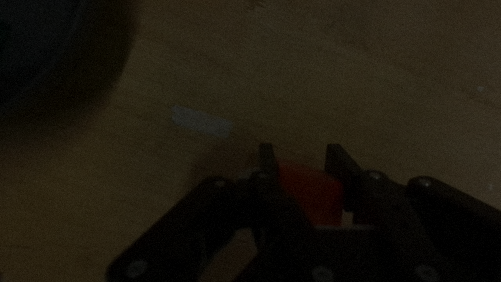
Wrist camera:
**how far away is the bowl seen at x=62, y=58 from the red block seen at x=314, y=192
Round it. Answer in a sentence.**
I get 13 cm.

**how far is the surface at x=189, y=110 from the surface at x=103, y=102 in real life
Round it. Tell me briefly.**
Just about 6 cm.

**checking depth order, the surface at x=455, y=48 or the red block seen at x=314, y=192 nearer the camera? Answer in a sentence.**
It looks like the red block seen at x=314, y=192 is nearer.

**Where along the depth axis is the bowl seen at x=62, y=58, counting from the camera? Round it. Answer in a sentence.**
The camera is 12 cm from the bowl seen at x=62, y=58.

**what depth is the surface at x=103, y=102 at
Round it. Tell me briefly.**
Estimated at 19 cm.

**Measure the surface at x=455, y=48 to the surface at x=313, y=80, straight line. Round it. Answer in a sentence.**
I'd say 11 cm.

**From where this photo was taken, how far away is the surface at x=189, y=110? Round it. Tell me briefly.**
Somewhere near 19 cm.

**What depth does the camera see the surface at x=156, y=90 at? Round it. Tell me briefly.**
Roughly 19 cm.

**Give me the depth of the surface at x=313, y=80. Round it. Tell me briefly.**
20 cm.

